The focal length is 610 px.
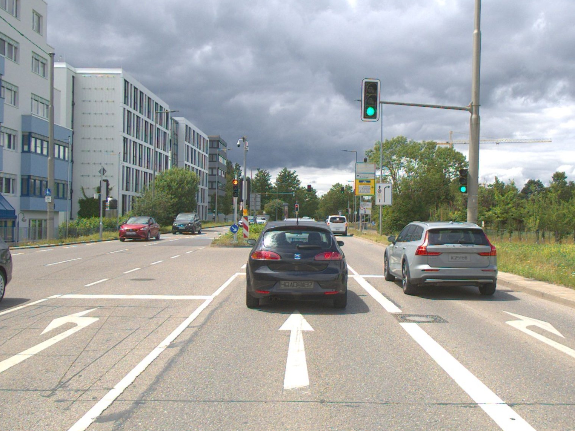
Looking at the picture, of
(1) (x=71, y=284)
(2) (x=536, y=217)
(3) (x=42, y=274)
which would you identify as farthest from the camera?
(2) (x=536, y=217)

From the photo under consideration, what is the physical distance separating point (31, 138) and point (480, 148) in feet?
147

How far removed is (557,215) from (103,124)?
5429 centimetres

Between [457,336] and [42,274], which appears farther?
[42,274]

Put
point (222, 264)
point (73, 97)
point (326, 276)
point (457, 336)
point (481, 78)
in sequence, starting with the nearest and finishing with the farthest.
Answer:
point (457, 336) → point (326, 276) → point (222, 264) → point (481, 78) → point (73, 97)

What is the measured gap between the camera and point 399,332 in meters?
8.22

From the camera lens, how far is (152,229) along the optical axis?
37.3m

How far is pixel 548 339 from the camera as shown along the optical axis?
766 centimetres

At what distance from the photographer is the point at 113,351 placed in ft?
23.0

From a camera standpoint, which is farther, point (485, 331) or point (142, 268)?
point (142, 268)

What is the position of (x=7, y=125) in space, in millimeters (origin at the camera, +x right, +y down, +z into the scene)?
(-23519, -7198, 52079)

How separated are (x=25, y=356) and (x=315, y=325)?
12.4ft

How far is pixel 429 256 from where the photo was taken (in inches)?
464

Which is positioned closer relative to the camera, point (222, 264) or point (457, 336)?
point (457, 336)

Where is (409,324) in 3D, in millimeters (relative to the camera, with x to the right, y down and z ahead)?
(1770, 1509, 8806)

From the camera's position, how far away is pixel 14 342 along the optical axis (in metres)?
7.50

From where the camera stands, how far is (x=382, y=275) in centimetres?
1662

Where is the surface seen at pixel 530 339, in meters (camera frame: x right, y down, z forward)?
(3.11, 1.51, 7.70)

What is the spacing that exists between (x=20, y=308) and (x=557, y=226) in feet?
182

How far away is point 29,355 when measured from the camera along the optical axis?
264 inches

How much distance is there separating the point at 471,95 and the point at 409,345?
16.3 metres

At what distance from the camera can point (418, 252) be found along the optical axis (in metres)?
11.8

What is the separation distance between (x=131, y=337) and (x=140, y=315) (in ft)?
5.31
